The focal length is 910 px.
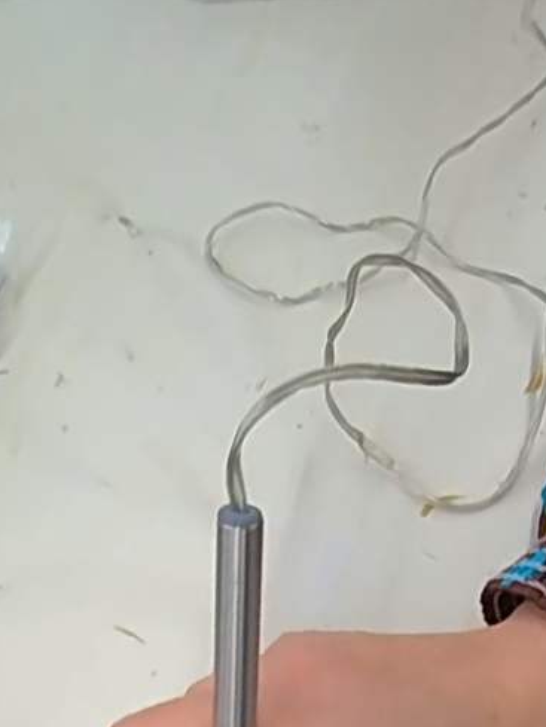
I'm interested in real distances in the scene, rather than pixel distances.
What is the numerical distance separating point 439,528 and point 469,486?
2.0cm

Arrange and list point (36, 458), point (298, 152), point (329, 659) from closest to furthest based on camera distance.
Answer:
1. point (329, 659)
2. point (36, 458)
3. point (298, 152)

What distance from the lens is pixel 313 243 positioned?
404 mm

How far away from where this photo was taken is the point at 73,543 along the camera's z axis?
317mm

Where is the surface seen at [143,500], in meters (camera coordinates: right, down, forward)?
(-0.046, 0.049, 0.326)

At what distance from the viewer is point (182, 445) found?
0.343m

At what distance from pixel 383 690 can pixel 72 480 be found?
6.94 inches

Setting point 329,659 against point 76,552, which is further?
point 76,552

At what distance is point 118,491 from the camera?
330mm

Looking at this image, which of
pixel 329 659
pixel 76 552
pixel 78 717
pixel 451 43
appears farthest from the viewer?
pixel 451 43

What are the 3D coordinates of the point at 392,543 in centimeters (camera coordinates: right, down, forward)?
(4.0, 6.1, 30.1)

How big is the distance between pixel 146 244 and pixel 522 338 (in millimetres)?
174

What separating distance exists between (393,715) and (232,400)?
0.596 ft

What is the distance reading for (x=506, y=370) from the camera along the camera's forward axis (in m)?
0.349

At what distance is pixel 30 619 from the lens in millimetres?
300

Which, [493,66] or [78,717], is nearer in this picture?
[78,717]

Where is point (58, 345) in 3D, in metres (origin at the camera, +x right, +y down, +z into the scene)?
(-0.087, -0.006, 0.385)

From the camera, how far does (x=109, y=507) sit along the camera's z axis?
1.068ft

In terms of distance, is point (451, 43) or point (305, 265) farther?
point (451, 43)

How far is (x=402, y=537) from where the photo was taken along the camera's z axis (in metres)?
0.302

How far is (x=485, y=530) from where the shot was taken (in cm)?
29.8

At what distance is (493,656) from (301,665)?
4.8 centimetres

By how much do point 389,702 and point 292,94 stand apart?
363 mm
